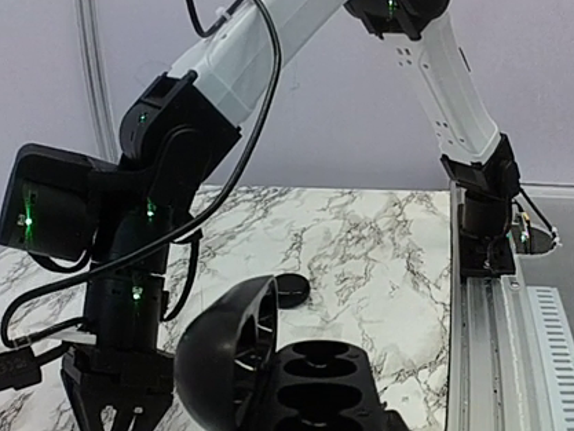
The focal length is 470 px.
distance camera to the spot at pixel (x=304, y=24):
32.2 centimeters.
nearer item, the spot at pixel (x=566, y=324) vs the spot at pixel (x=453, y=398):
The spot at pixel (x=453, y=398).
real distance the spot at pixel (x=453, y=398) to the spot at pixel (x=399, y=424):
32.0 centimeters.
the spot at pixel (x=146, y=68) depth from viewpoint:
90.0 centimeters.
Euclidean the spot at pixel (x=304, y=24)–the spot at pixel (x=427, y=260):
35.2 centimeters.
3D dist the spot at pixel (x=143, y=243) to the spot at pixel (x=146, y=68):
70.7 centimeters.
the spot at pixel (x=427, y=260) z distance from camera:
56.3 centimeters.
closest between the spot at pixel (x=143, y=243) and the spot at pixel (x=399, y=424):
The spot at pixel (x=399, y=424).
